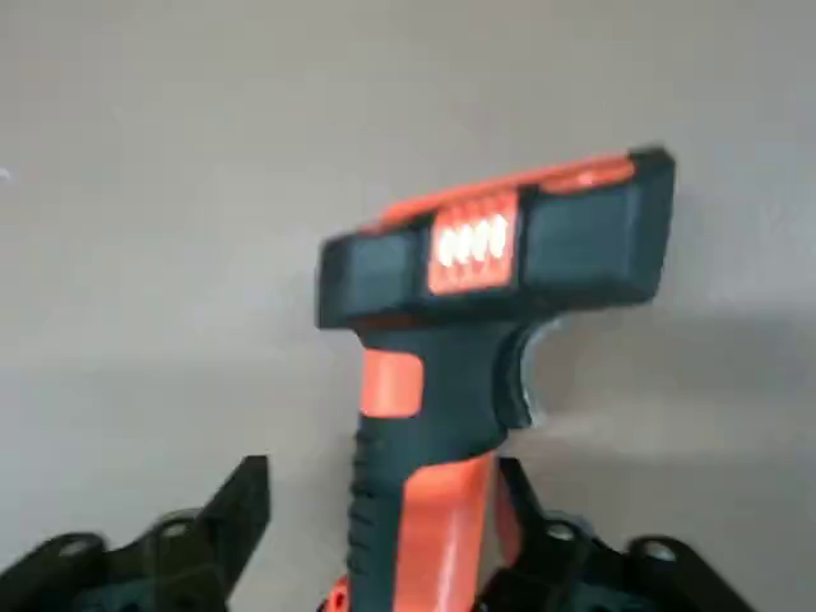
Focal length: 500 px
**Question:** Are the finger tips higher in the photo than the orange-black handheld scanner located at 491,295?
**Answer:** no

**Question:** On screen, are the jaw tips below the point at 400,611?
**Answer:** no

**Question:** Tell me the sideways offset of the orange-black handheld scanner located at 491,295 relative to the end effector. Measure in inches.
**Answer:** 1.1 inches right

